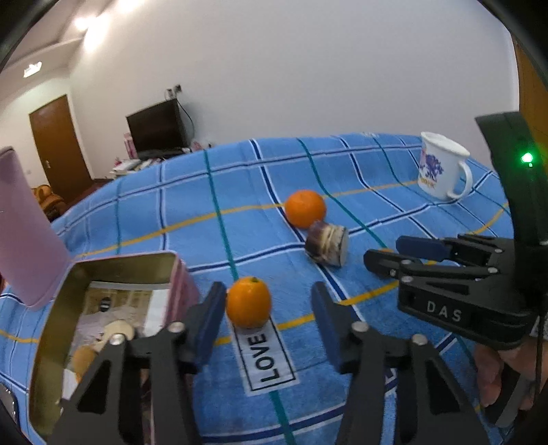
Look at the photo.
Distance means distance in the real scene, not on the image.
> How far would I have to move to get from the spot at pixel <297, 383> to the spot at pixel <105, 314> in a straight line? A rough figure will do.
~19 cm.
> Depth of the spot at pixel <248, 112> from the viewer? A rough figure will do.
~125 cm.
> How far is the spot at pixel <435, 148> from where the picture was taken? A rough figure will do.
~23 cm.
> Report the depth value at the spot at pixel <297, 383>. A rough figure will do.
~11 cm.
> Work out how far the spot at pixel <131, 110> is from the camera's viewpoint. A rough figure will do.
~160 cm.
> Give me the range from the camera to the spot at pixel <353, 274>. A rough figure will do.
~18 cm.
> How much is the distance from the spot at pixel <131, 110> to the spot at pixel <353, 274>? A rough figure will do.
~251 cm.
